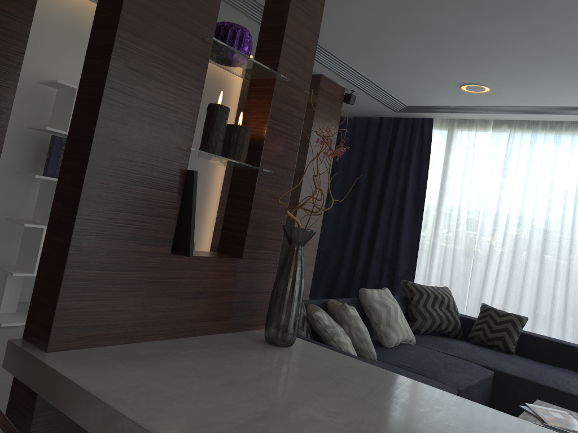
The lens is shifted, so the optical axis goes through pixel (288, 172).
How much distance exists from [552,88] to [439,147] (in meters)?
1.79

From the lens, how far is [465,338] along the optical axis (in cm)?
462

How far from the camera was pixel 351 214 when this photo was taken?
20.6 ft

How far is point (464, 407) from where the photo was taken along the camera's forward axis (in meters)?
1.17

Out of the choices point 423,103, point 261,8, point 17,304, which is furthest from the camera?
point 423,103

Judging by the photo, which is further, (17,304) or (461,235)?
(461,235)

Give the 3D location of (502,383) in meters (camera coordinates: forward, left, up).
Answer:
(3.62, -1.55, -1.53)

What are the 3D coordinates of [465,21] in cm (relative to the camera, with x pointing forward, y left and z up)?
(318, -113, 96)

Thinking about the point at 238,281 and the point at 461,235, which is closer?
the point at 238,281

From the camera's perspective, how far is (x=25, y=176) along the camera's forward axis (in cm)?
385

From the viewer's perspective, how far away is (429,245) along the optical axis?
5685 millimetres

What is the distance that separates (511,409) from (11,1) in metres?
3.93

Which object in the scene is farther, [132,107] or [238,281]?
[238,281]

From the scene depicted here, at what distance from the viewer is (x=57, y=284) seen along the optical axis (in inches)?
41.5

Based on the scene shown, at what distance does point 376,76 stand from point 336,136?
80cm

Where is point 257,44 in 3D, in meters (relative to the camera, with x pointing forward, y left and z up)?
(1.61, 0.10, 0.41)

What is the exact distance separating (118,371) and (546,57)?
3523 mm

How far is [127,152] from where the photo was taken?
3.75 feet

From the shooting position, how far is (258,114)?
155cm

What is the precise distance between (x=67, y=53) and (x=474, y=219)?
430cm

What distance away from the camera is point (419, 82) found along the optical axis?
4.57 meters

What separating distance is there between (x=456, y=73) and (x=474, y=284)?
2393 millimetres

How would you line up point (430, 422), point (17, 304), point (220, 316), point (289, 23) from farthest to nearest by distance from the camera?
1. point (17, 304)
2. point (289, 23)
3. point (220, 316)
4. point (430, 422)
